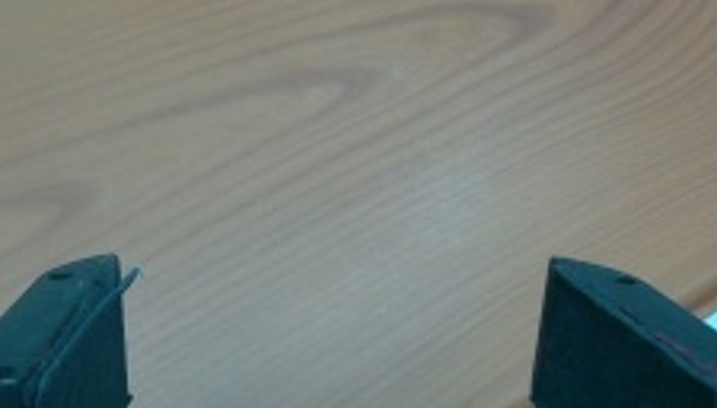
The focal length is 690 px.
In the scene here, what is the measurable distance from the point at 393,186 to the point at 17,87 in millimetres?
126

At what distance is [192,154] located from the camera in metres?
0.208

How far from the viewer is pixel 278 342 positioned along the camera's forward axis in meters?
0.173

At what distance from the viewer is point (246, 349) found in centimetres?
17.0

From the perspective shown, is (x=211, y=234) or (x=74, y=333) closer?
(x=74, y=333)

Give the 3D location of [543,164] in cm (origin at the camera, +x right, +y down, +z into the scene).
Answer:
(5.5, -1.1, 22.1)

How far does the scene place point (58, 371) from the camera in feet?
0.227

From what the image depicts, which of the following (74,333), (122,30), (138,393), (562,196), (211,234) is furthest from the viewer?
(122,30)

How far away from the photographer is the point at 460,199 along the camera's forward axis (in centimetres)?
20.9

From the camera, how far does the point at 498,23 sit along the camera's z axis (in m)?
0.261

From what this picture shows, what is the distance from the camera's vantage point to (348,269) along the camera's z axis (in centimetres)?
18.9

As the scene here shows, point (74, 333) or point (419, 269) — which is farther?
point (419, 269)

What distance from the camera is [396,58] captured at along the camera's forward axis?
0.244m

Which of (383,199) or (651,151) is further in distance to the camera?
(651,151)

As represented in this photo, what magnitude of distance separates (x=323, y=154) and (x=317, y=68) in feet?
0.125

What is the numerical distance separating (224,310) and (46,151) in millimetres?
79

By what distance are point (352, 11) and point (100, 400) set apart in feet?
0.657

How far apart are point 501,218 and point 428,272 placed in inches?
1.19

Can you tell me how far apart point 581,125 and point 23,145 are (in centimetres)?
17.5

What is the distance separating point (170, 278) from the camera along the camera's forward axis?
0.590 feet

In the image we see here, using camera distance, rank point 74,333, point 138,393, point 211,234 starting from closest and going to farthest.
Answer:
point 74,333
point 138,393
point 211,234

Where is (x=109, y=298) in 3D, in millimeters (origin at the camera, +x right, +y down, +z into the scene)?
(-33, 12, 87)

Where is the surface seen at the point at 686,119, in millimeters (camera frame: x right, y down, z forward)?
(104, -26, 240)
